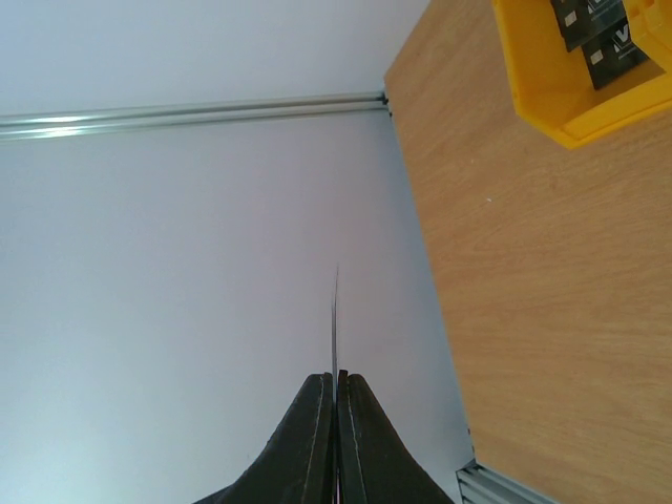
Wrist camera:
viewer distance to pixel (542, 90) ... 366mm
camera depth of pixel (251, 47) ... 621mm
viewer distance to pixel (547, 191) ... 450mm
estimated depth of pixel (66, 223) ... 677mm
